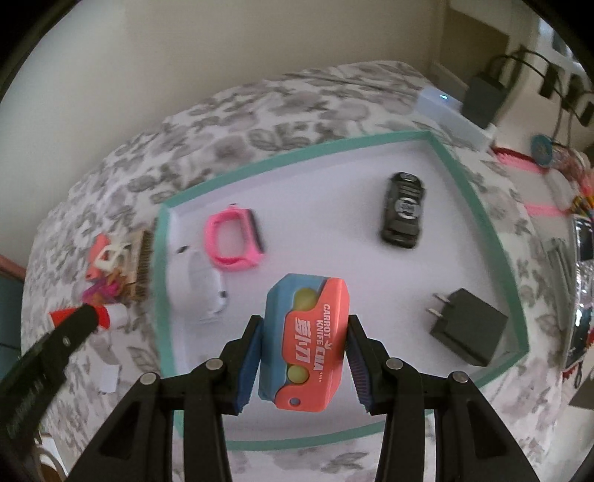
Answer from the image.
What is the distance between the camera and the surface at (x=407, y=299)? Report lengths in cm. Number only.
16.4

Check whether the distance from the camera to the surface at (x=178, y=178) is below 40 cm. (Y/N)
Y.

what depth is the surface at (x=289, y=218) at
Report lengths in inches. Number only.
8.0

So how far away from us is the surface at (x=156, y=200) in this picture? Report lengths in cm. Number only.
24.9

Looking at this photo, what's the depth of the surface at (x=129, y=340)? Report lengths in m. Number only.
0.194

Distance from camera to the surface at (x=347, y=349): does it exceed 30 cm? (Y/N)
N.

